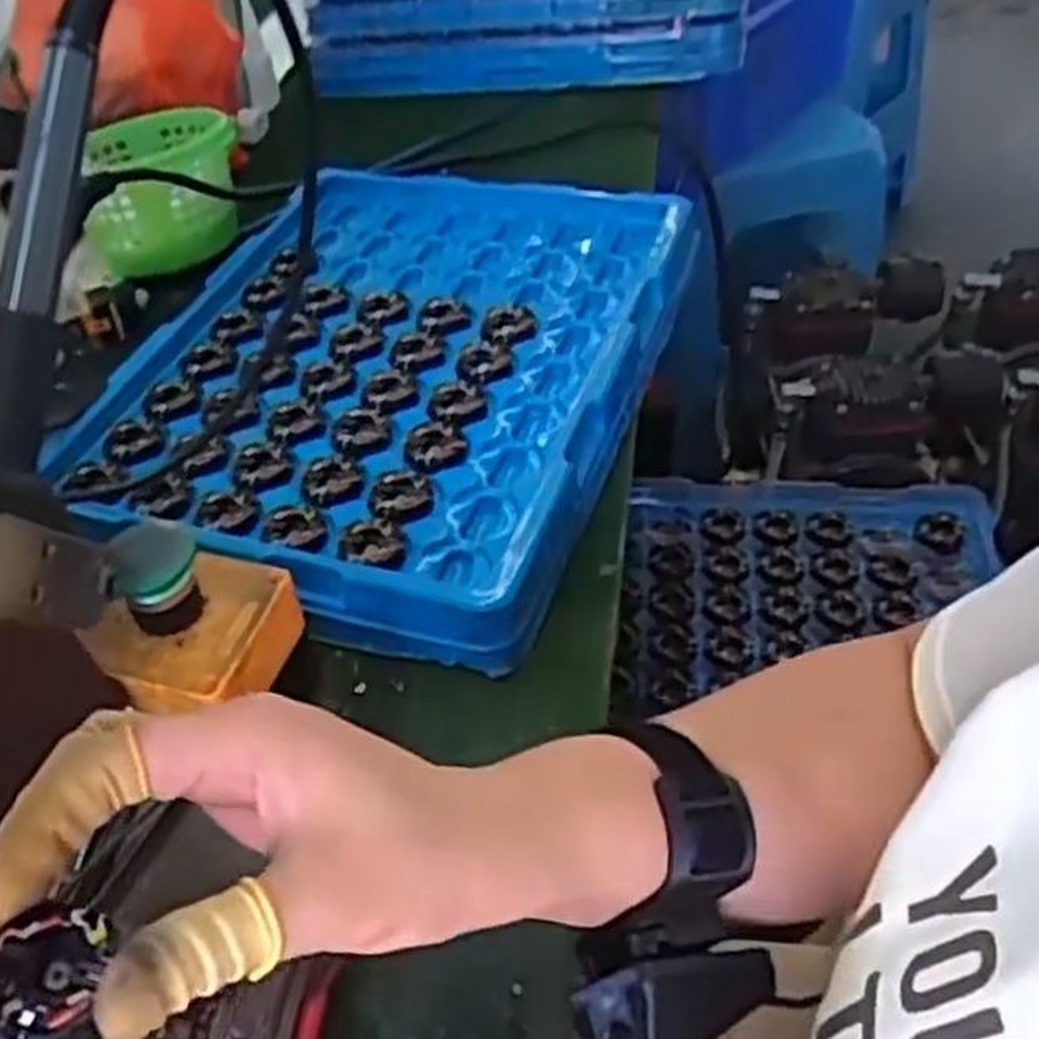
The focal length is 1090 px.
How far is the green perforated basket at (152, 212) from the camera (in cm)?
76.2
